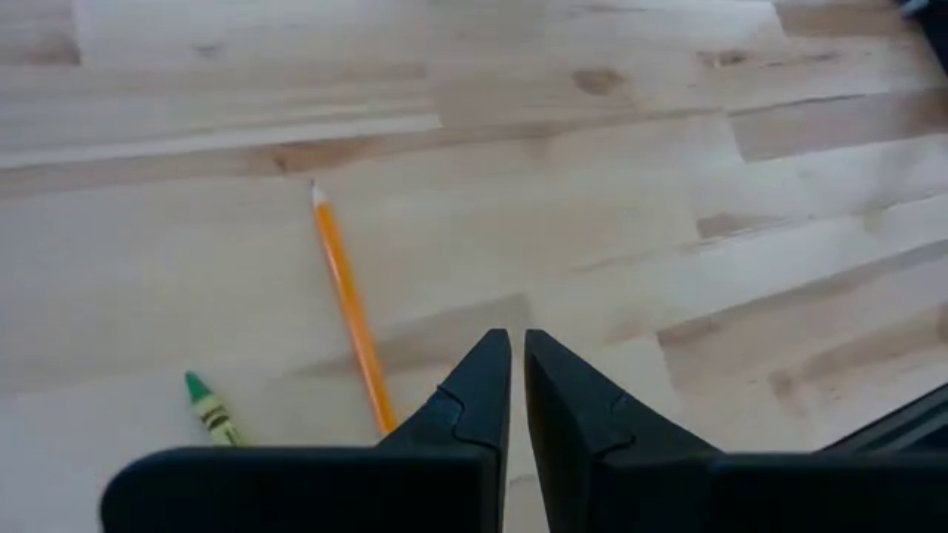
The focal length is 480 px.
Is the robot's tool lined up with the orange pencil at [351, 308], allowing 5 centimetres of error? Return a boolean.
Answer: false
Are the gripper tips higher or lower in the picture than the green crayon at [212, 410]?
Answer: higher
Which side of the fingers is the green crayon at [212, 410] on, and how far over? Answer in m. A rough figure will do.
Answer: 0.11 metres left
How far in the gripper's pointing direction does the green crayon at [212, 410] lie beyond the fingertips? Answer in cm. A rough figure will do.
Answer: ~6 centimetres
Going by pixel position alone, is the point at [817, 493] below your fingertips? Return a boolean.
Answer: true
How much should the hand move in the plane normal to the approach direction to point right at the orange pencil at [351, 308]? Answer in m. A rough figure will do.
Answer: 0.07 metres left and 0.03 metres down
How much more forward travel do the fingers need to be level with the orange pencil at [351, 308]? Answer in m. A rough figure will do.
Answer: ~0.10 metres
